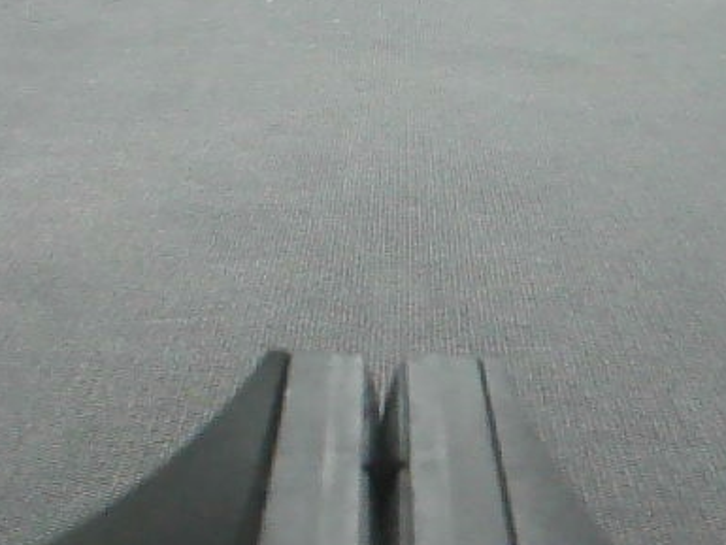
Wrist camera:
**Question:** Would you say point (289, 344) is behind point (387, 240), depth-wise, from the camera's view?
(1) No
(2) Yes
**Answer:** 1

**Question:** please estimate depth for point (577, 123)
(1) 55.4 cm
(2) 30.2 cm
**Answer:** 1

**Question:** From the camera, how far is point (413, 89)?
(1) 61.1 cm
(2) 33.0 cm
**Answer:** 1

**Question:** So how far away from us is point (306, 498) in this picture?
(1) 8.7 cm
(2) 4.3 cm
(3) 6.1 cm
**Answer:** 1

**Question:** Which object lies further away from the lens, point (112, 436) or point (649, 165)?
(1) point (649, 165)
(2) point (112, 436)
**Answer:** 1

